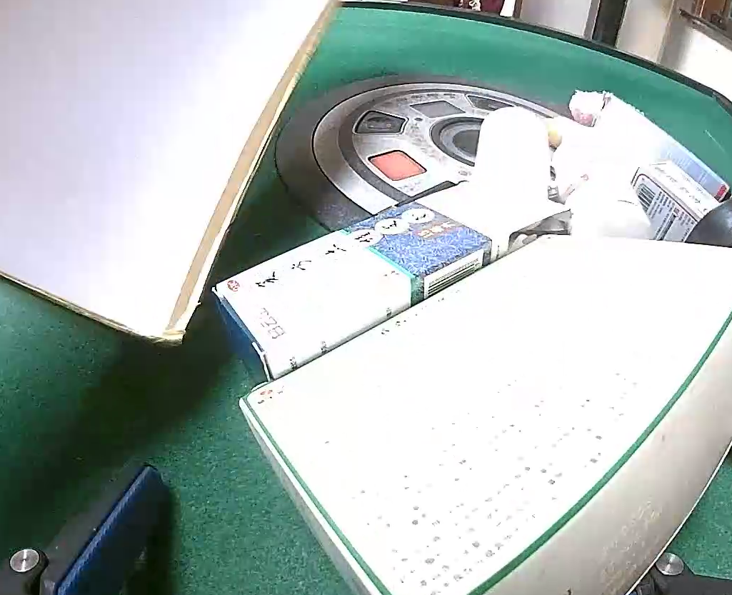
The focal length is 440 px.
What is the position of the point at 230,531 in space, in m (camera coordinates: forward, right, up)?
(0.098, -0.035, -0.059)

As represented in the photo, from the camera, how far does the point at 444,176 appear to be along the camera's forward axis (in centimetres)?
20.5

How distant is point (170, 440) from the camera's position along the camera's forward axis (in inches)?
4.48

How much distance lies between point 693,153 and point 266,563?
0.41m

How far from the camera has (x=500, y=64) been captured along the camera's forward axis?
353 mm

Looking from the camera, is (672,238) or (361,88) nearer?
(672,238)

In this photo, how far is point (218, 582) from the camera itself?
88mm

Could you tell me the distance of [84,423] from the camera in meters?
0.11

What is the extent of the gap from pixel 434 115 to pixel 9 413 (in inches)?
10.42

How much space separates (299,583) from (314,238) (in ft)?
0.41

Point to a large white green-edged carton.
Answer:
(495, 428)

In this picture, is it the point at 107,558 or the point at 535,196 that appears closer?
the point at 107,558

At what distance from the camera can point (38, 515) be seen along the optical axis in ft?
0.30

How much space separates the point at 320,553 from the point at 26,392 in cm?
11.7

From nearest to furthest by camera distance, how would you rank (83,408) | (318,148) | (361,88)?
(83,408) < (318,148) < (361,88)

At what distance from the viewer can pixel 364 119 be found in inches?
9.66

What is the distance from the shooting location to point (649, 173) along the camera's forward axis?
0.528 feet

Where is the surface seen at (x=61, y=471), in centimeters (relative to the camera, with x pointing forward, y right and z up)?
(10.3, -9.3, -5.0)
